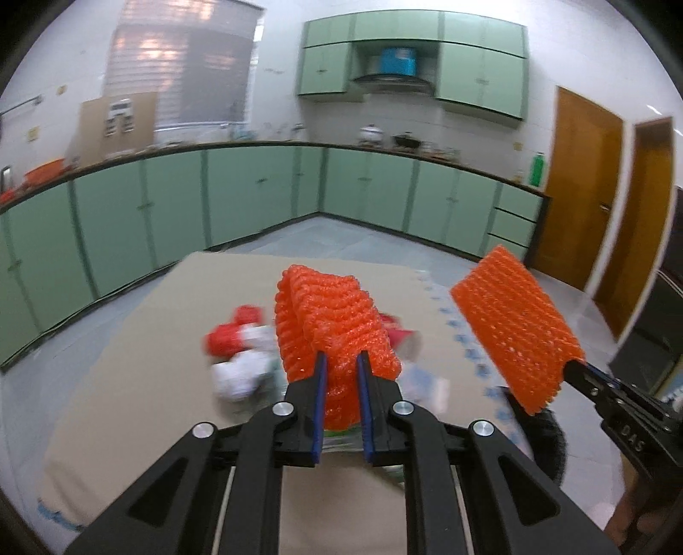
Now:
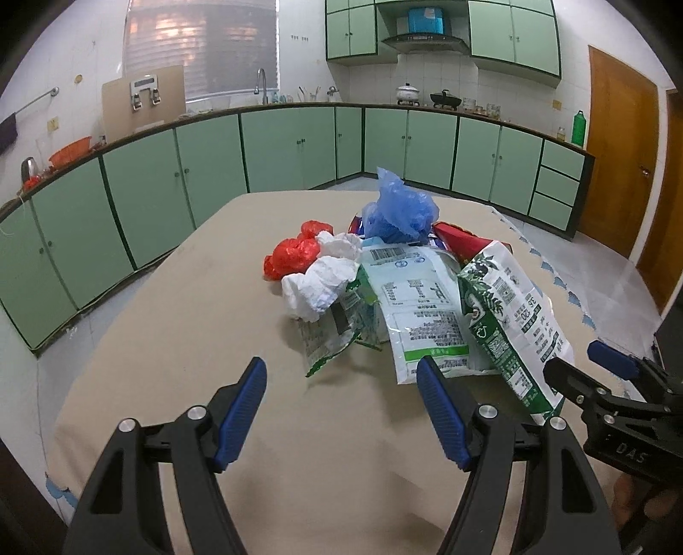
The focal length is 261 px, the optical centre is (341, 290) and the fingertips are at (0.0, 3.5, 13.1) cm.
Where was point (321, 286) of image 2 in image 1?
[239, 379]
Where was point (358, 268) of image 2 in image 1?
[272, 362]
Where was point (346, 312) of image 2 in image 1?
[264, 394]
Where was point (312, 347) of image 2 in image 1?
[239, 418]
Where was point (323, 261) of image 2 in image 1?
[243, 357]
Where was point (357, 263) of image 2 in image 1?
[272, 357]
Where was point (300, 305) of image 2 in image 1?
[225, 390]
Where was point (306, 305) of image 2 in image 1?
[229, 392]
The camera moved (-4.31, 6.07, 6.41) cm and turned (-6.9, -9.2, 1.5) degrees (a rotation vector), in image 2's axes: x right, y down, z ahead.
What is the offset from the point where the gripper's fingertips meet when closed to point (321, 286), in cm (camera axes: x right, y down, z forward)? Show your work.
In image 1: (239, 379)
Lens distortion: too large to triangulate
Depth by eye ≈ 18.7 cm
Right of the camera = (x - centre x) * depth / focal length = (321 - 341) * 18.7 / 261 = -1.4 cm
Down from the camera = (y - centre y) * depth / focal length = (286 - 290) * 18.7 / 261 = -0.3 cm
From the fingertips = (right, down, depth) - fingertips = (-1.4, -0.3, 18.7) - (0.0, 3.5, 13.1) = (-1.4, -3.8, 5.6) cm
Between the fingers? no
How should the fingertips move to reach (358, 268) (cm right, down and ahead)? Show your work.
In image 1: (272, 362)
Lens distortion: small
Corrected for the turn = (272, 362) rotated by (6.9, 9.2, -1.5) degrees = (318, 329)
Disparity in y = 329 - 268 = 61 px
Pixels from centre = 329 - 290 = 39 px
Depth = (focal length * move down - pixels from centre * move ahead) / disparity = (261 * 6.07 - 39 * 6.41) / 61 = (1584.27 - 249.99) / 61 = 1334.28 / 61 = 21.9 cm
Right of the camera = (x - centre x) * depth / focal length = (358 - 341) * 21.9 / 261 = 1.4 cm
Down from the camera = (y - centre y) * depth / focal length = (268 - 290) * 21.9 / 261 = -1.8 cm
From the fingertips = (right, down, depth) - fingertips = (1.4, -1.8, 21.9) - (0.0, 3.5, 13.1) = (1.4, -5.3, 8.8) cm
Between the fingers? no
